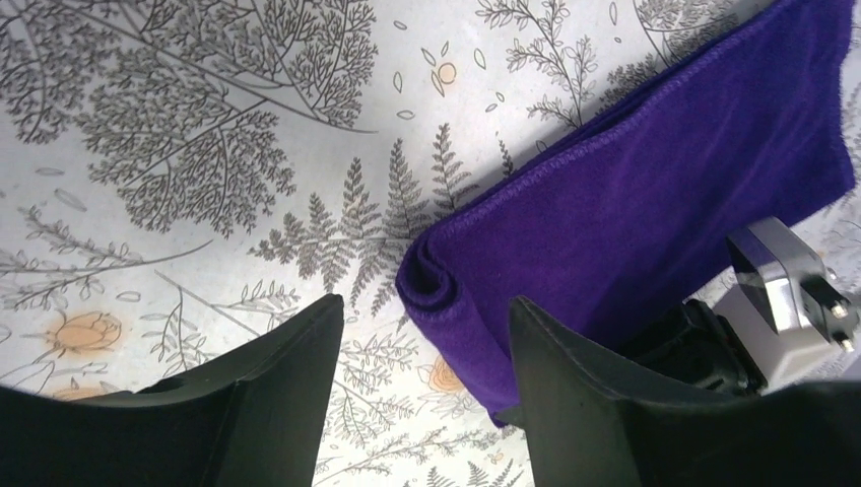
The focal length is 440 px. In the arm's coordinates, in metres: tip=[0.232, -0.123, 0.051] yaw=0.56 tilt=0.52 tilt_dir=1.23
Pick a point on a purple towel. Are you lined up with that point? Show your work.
Purple towel: at (713, 154)
Going straight down, the gripper lands at: (380, 239)
Error right in the image ≈ 0.179 m
Error up in the image ≈ 0.016 m
Image right, in the arm's axes = (cos(yaw), sin(yaw)) = (cos(0.56), sin(0.56)) = (0.847, 0.531)
Image up, in the arm's axes = (-sin(yaw), cos(yaw)) = (-0.531, 0.847)
Move = error right * image right + error up * image up = 0.179 * (0.847, 0.531) + 0.016 * (-0.531, 0.847) = (0.143, 0.109) m
Target = tip + move = (0.232, -0.123) + (0.143, 0.109) = (0.375, -0.014) m
Distance to move = sqrt(0.143^2 + 0.109^2) = 0.180 m
Lined up (within 0.02 m)? 0.180 >= 0.02, so no
